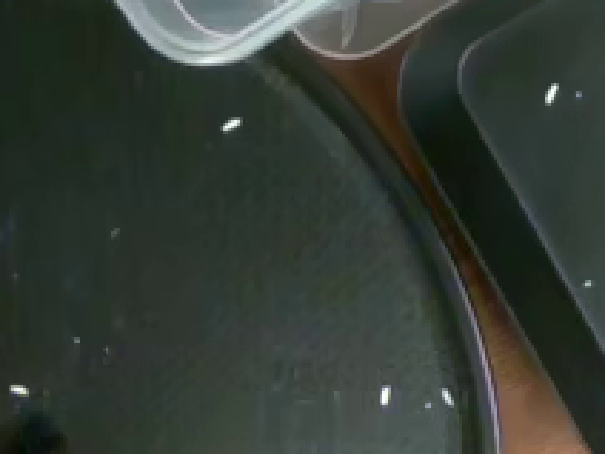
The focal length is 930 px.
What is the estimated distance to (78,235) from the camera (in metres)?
0.357

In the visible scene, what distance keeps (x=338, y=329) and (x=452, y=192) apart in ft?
0.222

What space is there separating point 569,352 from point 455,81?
9.4 cm

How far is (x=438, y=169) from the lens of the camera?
292 mm

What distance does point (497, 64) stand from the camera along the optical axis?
0.949 feet

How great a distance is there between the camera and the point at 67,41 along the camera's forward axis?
341 millimetres

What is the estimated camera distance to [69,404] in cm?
37.6

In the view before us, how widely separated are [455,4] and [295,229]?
0.314ft

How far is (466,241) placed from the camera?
0.306 m

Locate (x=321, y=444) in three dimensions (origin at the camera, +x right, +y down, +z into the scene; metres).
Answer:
(0.009, 0.076, 0.342)

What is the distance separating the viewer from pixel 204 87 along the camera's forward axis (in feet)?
1.066

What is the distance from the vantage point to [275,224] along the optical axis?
327 millimetres

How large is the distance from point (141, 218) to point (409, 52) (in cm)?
11.8

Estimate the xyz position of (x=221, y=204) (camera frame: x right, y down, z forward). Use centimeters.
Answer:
(-2.6, -0.9, 33.3)

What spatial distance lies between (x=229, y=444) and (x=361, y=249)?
9.1 cm

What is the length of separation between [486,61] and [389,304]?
88 mm

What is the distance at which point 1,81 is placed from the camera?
1.162 feet

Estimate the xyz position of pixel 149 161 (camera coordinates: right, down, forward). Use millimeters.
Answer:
(-52, -24, 340)
